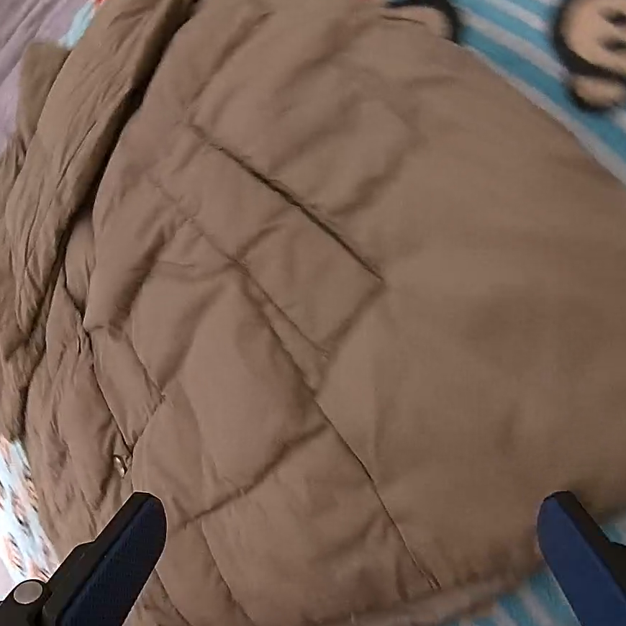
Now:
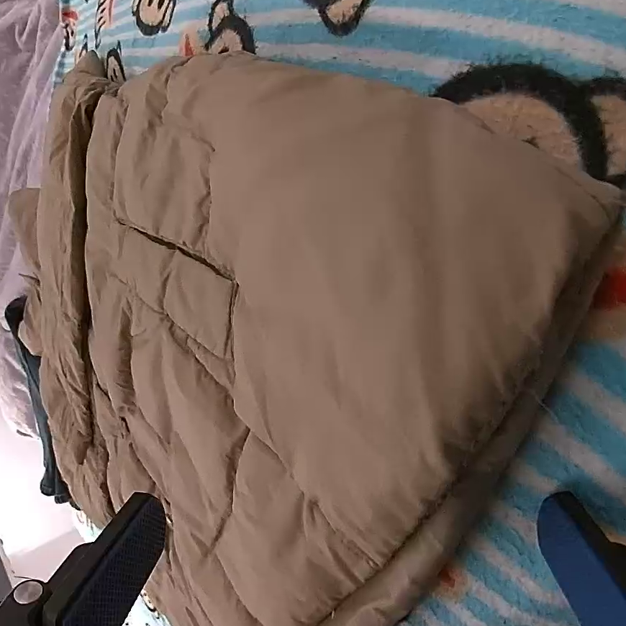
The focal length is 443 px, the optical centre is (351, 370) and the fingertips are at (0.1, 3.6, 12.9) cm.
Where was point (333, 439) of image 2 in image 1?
[470, 483]
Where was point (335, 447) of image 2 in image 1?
[469, 489]
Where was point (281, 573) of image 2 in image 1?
[316, 575]
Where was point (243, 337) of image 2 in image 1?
[378, 348]
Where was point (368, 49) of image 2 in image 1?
[605, 145]
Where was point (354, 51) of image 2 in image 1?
[589, 136]
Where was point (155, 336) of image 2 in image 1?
[211, 280]
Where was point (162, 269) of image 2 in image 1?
[265, 218]
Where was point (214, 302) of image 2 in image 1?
[340, 289]
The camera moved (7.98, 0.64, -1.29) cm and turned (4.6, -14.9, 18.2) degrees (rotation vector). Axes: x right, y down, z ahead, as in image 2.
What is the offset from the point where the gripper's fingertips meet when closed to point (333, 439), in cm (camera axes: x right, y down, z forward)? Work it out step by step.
Match in image 1: (470, 483)
Lens distortion: small
With the camera's turn undone = (470, 483) rotated by (-4.6, 14.9, -18.2) degrees = (651, 469)
Parallax in x = 651 - 333 = 318 px
Pixels from centre = 651 - 351 = 300 px
Depth = (focal length × move right - pixels from centre × move ahead) / parallax = (443 × 7.98 - 300 × (-1.29)) / 318 = (3535.14 - (-387)) / 318 = 3922.14 / 318 = 12.3 cm
Right of the camera = (x - centre x) × depth / focal length = (333 - 351) × 12.3 / 443 = -0.5 cm
Down from the camera = (y - centre y) × depth / focal length = (439 - 370) × 12.3 / 443 = 1.9 cm
Offset = (right, down, depth) - fingertips = (-0.5, 1.9, 12.3) - (0.1, 3.6, 12.9) = (-0.6, -1.7, -0.6) cm
Between the fingers? maybe
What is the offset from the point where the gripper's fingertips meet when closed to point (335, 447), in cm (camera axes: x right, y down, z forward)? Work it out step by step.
Match in image 1: (469, 489)
Lens distortion: small
With the camera's turn undone = (469, 489) rotated by (-4.6, 14.9, -18.2) degrees = (652, 476)
Parallax in x = 652 - 335 = 317 px
Pixels from centre = 652 - 351 = 301 px
Depth = (focal length × move right - pixels from centre × move ahead) / parallax = (443 × 7.98 - 301 × (-1.29)) / 317 = (3535.14 - (-388.29)) / 317 = 3923.43 / 317 = 12.4 cm
Right of the camera = (x - centre x) × depth / focal length = (335 - 351) × 12.4 / 443 = -0.4 cm
Down from the camera = (y - centre y) × depth / focal length = (447 - 370) × 12.4 / 443 = 2.2 cm
Offset = (right, down, depth) - fingertips = (-0.4, 2.2, 12.4) - (0.1, 3.6, 12.9) = (-0.5, -1.4, -0.5) cm
Between the fingers? maybe
